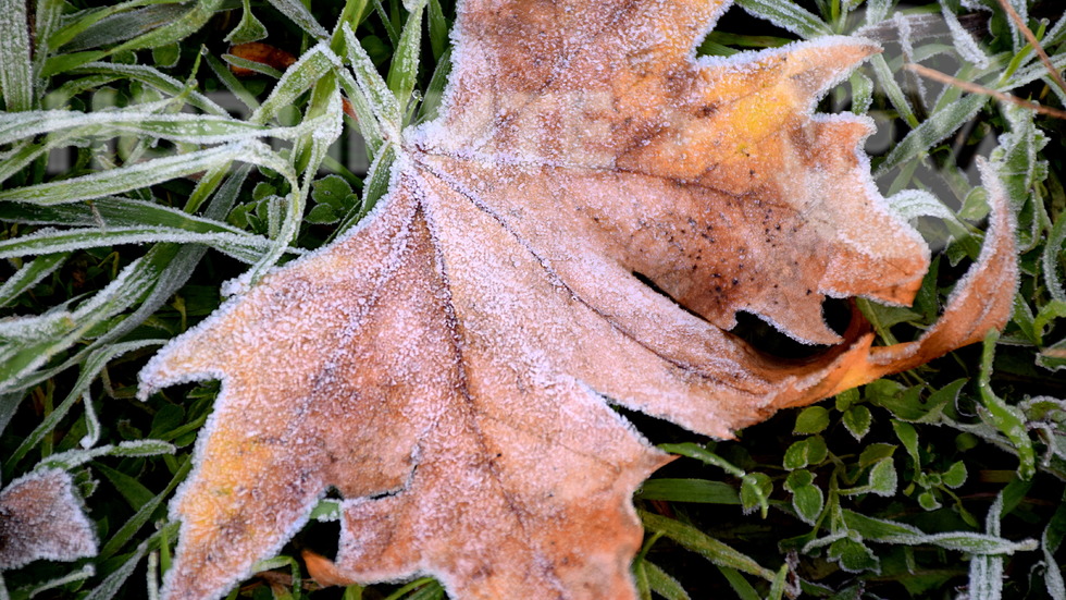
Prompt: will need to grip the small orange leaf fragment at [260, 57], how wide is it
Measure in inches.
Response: roughly 0.3 inches

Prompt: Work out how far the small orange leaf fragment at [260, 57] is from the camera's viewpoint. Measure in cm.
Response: roughly 20.6 centimeters

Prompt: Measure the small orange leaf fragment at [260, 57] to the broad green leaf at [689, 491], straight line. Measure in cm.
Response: roughly 13.0 centimeters

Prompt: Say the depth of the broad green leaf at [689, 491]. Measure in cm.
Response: roughly 20.1 centimeters

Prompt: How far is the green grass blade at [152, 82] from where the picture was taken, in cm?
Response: roughly 19.4 centimeters

